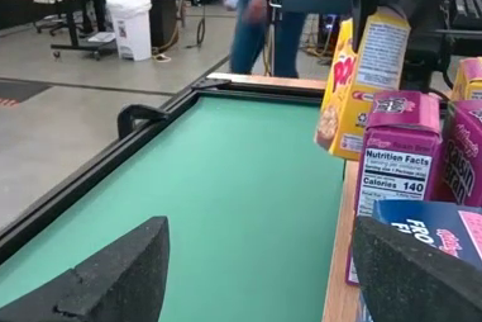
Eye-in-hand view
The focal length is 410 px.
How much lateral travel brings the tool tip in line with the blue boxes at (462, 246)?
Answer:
7.3 cm to the right
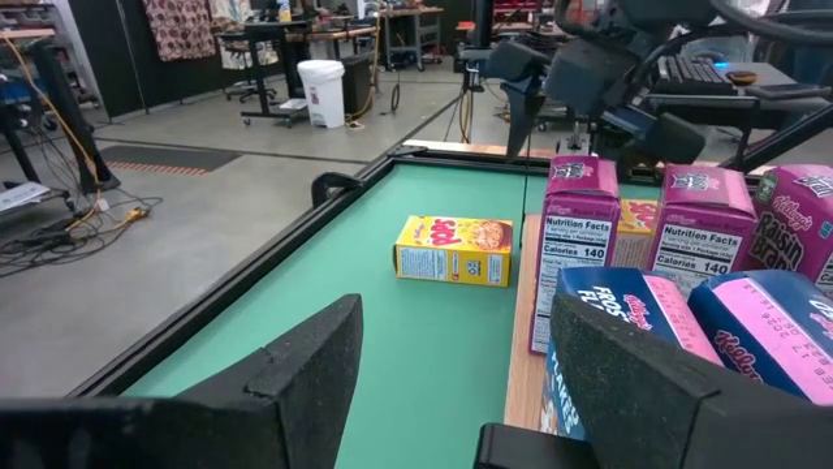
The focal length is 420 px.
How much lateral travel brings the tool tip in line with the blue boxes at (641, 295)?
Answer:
7.1 cm to the right
